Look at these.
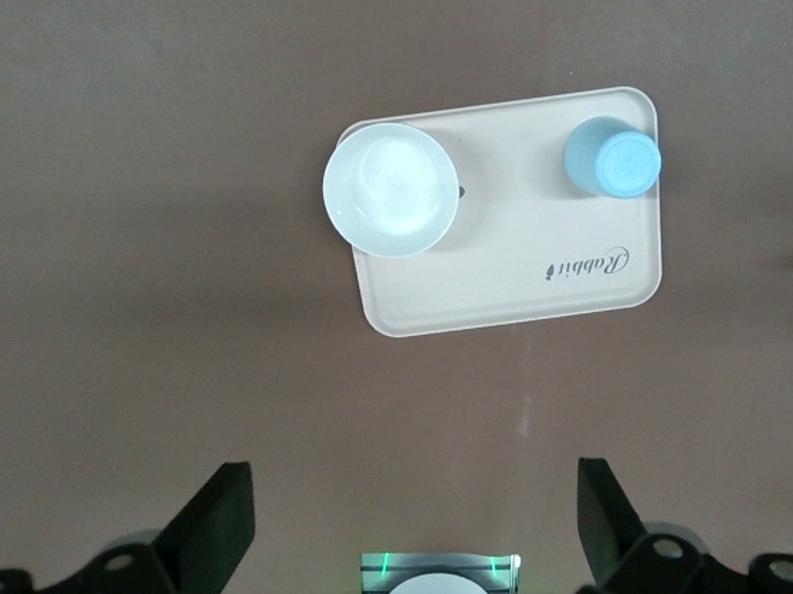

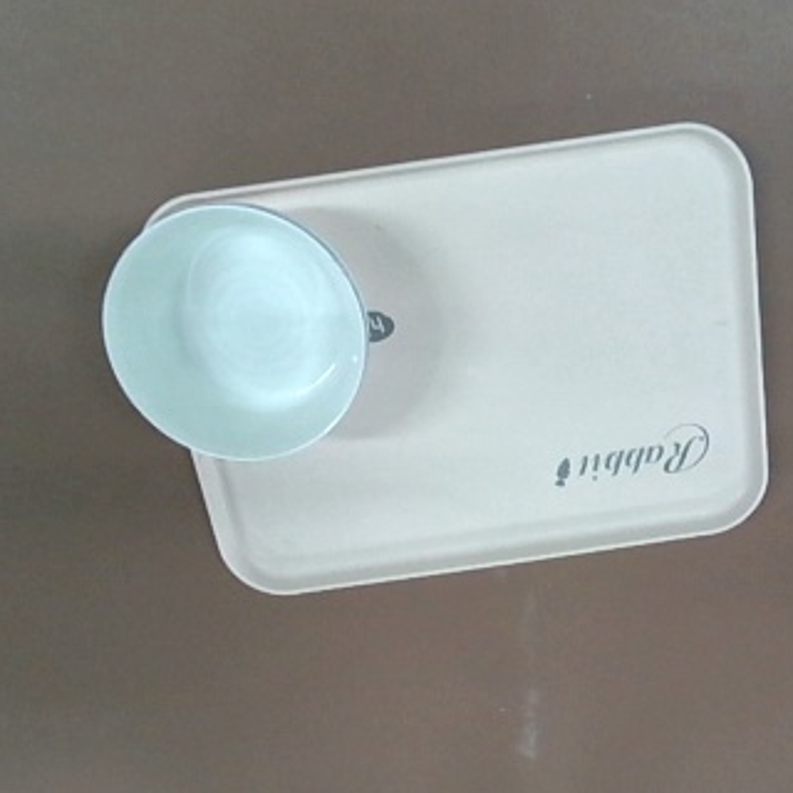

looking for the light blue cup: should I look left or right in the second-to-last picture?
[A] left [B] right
[B] right
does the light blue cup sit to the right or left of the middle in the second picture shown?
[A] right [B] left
[B] left
